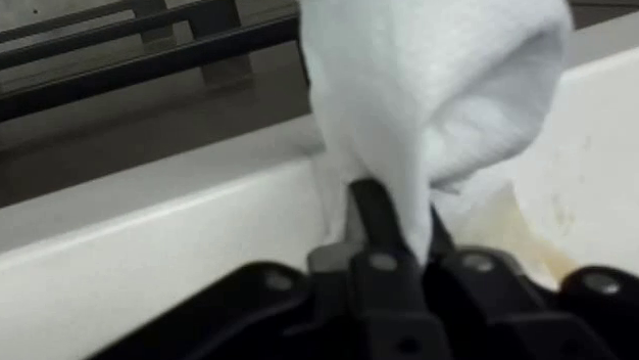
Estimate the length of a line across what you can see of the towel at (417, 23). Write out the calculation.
Real span ≈ 5.5 cm
Opposite edges: (300, 12), (567, 39)
Span in the image = √((567 − 300)² + (39 − 12)²) = 268 px
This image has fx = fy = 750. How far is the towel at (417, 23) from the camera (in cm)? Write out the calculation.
Distance = focal length × real span / span in the image = 750 × 5.5 / 268 = 15.4 cm
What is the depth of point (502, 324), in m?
0.10
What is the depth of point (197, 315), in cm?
11.1
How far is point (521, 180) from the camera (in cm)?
20.9
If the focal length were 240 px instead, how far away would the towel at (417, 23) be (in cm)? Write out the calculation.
Distance = focal length × real span / span in the image = 240 × 5.5 / 268 = 4.9 cm
